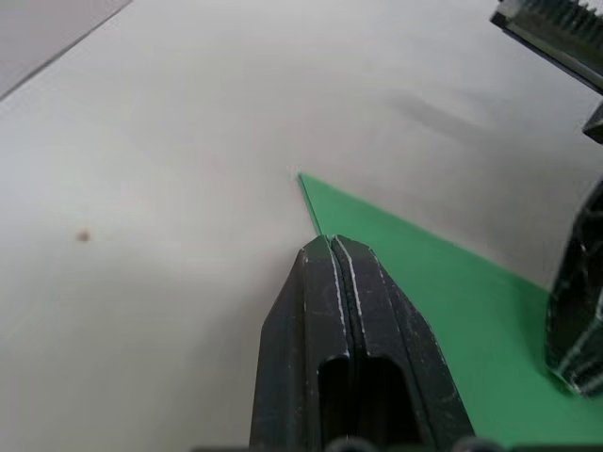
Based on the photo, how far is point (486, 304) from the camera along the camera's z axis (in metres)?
0.101

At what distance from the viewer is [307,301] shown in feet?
0.215

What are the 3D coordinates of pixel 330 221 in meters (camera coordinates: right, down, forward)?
(0.009, -0.001, 0.112)

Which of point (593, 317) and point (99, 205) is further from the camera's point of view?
point (99, 205)

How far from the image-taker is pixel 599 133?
0.327ft

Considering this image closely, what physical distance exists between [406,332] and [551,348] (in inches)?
2.10

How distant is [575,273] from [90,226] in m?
0.126

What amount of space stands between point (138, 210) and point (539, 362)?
0.382 feet

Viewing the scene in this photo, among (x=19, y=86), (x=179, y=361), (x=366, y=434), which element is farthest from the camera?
(x=19, y=86)

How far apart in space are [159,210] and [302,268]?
0.180 ft

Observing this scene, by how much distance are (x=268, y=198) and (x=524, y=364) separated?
0.274ft

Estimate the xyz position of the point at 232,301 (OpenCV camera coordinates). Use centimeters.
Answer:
(-1.7, 1.9, 9.4)

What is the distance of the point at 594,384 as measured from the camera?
8.5cm

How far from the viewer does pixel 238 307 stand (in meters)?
0.093

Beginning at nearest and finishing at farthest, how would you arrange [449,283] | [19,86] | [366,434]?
[366,434] < [449,283] < [19,86]

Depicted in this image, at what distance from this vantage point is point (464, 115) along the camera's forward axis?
14.5cm

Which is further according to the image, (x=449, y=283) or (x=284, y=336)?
(x=449, y=283)

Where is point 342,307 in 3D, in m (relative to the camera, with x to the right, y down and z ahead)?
(0.007, 0.015, 0.065)

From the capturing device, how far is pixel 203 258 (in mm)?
101

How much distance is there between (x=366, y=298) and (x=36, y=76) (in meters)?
0.151

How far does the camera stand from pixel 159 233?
104 millimetres

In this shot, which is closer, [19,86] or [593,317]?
[593,317]

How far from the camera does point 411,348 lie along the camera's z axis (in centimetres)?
6.1
